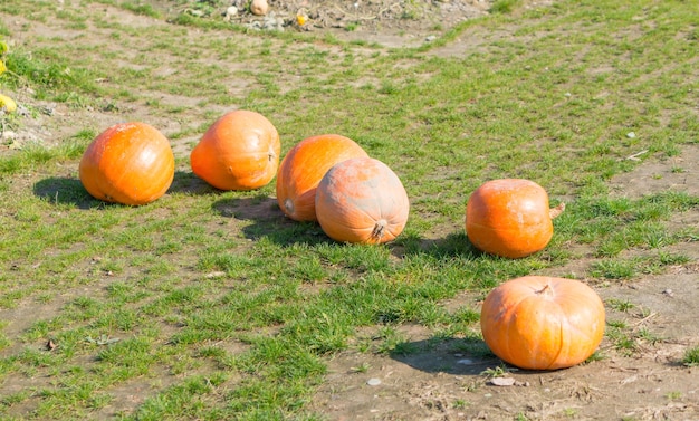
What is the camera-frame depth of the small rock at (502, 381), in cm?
462.9
